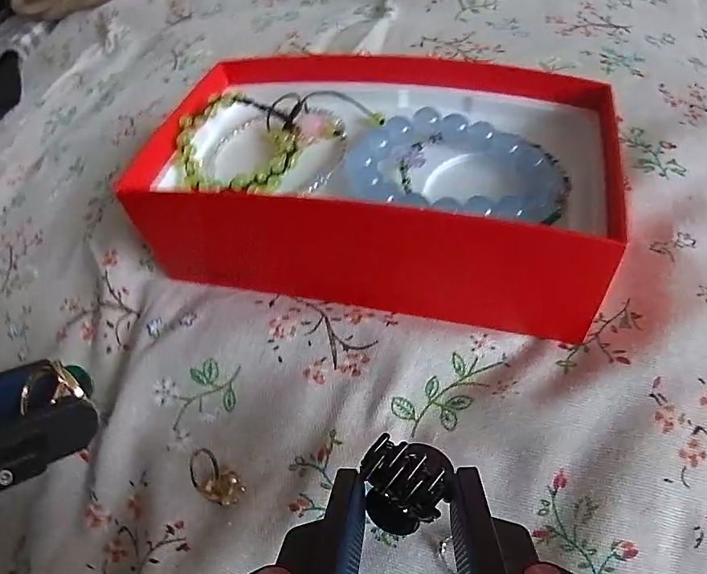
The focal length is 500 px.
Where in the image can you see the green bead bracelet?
(241, 154)

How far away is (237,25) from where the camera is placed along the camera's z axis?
0.358m

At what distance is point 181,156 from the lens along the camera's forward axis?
202 millimetres

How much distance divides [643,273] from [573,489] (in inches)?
3.79

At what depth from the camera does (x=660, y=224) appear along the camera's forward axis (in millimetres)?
191

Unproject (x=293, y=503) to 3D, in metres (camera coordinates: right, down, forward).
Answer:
(-0.021, 0.071, 0.153)

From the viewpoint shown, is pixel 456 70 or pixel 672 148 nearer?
pixel 456 70

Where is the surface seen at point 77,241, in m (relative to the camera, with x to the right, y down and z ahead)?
(-0.154, -0.030, 0.244)

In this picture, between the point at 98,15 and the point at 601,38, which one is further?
the point at 98,15

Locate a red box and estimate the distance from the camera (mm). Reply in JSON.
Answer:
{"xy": [378, 250], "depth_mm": 160}

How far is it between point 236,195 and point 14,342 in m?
0.163

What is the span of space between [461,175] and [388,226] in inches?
1.87

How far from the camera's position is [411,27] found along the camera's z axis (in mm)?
310

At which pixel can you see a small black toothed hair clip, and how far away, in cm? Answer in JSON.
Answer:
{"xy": [403, 475], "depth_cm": 11.6}

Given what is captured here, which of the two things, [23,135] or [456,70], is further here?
[23,135]

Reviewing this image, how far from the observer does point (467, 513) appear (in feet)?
0.302

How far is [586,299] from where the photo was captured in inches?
5.80

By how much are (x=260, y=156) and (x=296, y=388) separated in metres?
0.096

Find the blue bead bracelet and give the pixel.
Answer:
(458,170)

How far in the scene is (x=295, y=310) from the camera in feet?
0.629

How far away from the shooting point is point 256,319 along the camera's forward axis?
0.635 feet
